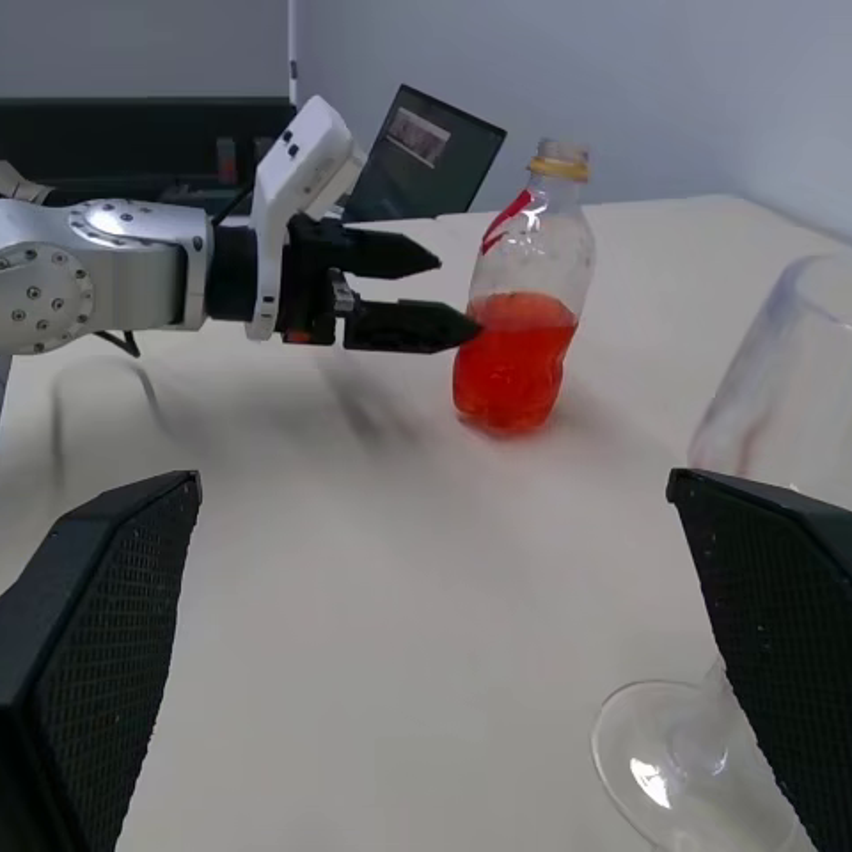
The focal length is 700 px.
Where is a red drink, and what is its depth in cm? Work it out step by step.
Pixel: (510, 368)
Edge pixels: (460, 348), (562, 373)
Span in the image = √((562 - 460)² + (373 - 348)²) = 105 px
Physical span ≈ 5.7 cm
Distance = focal length · physical span / span in the image = 700 · 5.7 / 105 = 38.0 cm
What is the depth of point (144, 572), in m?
0.080
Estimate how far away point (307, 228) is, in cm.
34.9
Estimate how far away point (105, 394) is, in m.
0.408
